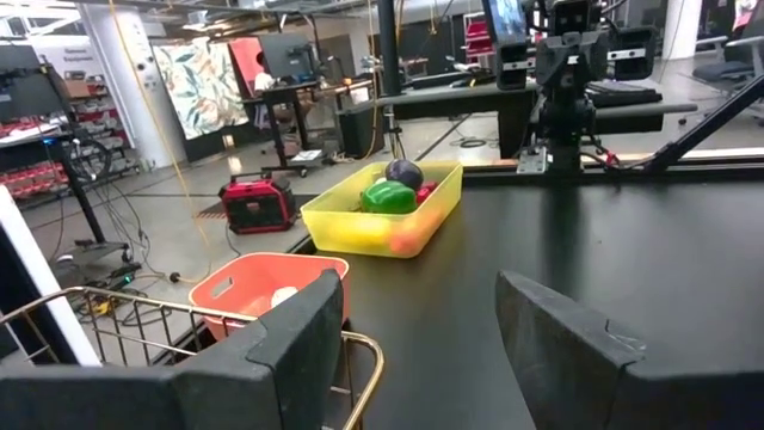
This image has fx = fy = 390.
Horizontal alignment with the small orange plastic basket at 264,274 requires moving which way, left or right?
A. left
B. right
A.
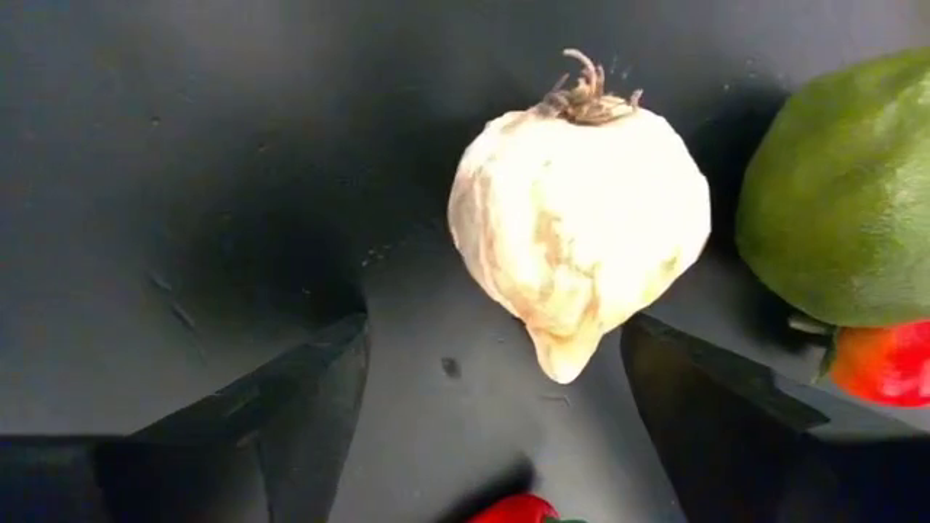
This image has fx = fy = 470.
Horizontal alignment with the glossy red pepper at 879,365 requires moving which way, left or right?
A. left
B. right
B.
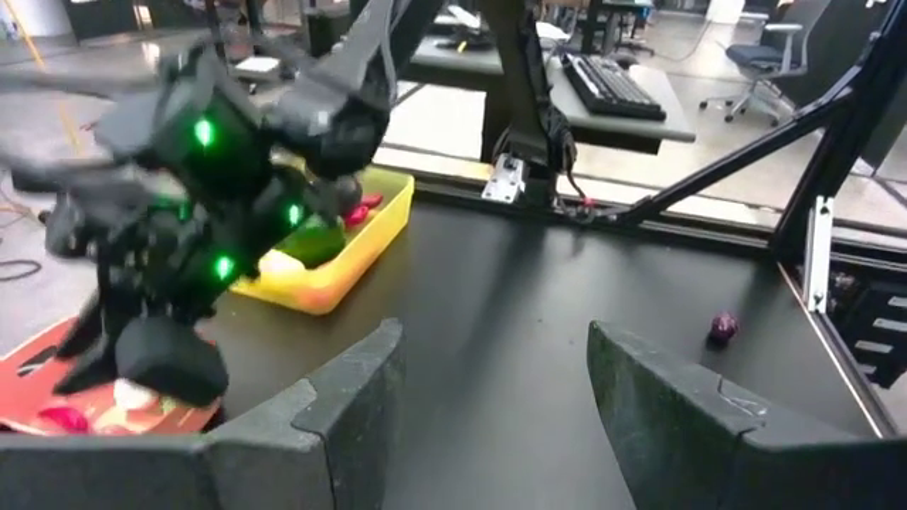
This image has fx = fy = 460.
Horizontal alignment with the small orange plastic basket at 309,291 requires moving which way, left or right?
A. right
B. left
B.
